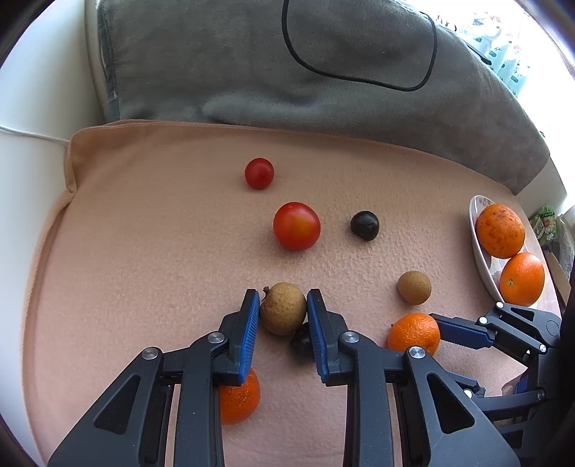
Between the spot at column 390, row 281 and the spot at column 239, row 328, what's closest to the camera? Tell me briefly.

Should be the spot at column 239, row 328.

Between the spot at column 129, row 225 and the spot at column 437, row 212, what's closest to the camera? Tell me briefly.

Should be the spot at column 129, row 225.

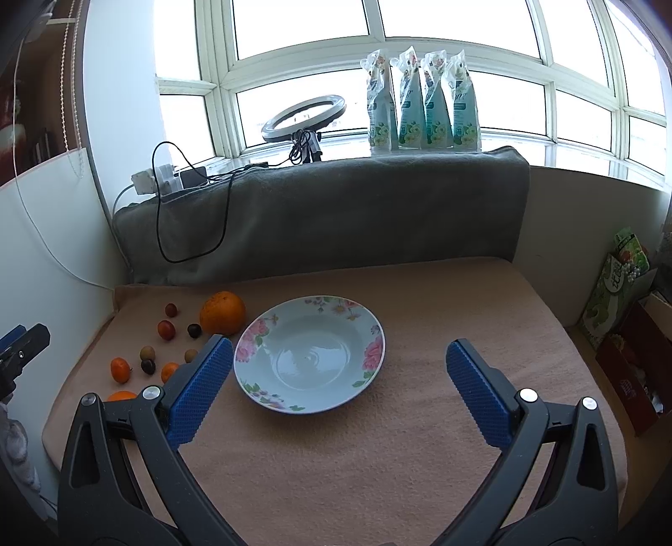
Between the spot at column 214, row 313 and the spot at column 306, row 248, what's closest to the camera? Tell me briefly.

Should be the spot at column 214, row 313.

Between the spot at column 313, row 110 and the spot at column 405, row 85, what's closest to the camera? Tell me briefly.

Should be the spot at column 405, row 85.

